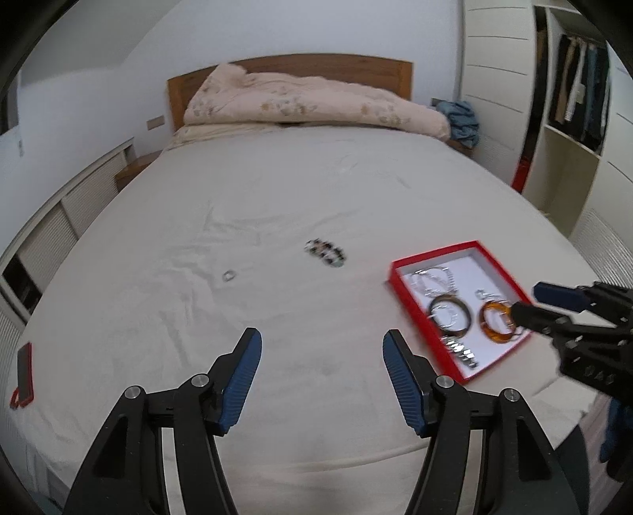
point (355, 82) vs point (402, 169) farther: point (355, 82)
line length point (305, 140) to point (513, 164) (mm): 1299
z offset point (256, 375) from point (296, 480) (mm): 86
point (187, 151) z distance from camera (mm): 1001
